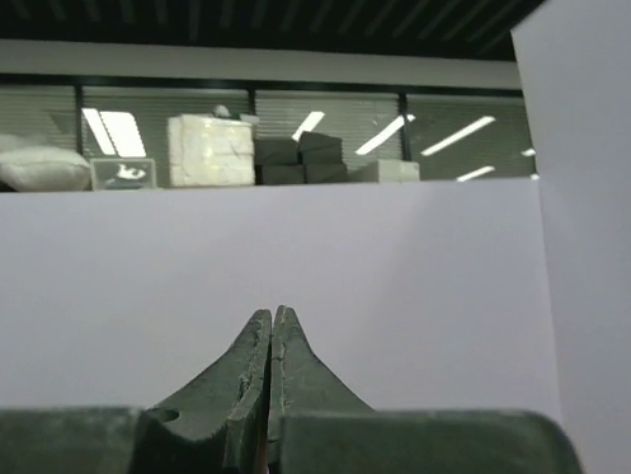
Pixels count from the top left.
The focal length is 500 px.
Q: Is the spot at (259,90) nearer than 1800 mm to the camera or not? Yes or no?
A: no
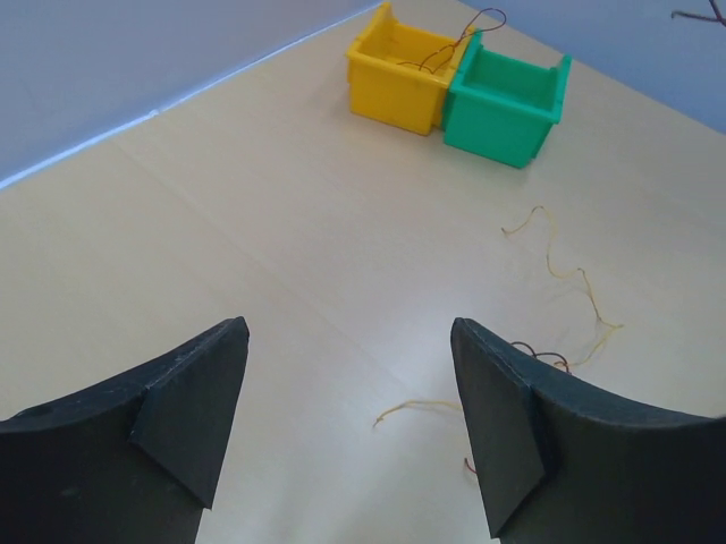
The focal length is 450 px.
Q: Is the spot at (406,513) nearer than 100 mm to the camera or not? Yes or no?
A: no
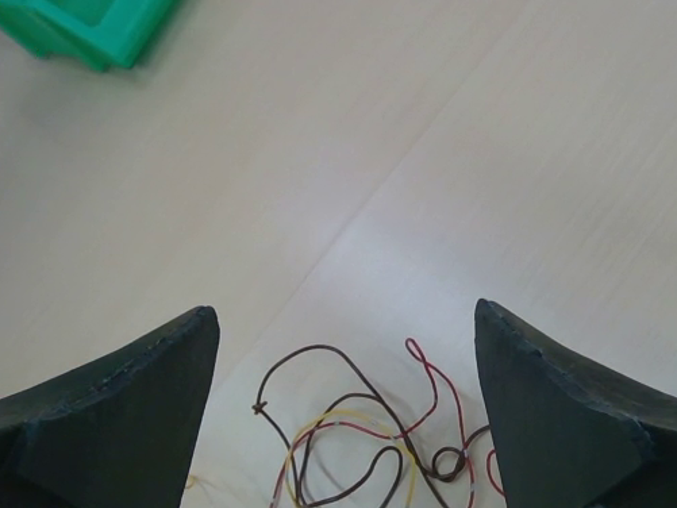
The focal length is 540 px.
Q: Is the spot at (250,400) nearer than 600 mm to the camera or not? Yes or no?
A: yes
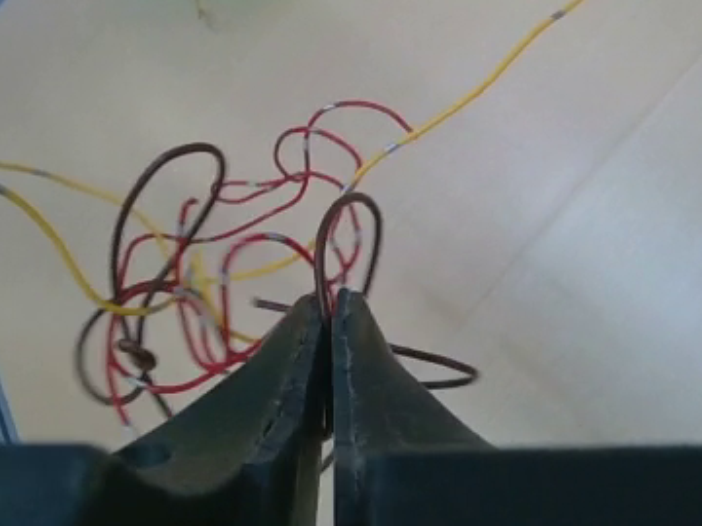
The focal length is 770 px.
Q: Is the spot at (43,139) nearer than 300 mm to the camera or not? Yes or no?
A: no
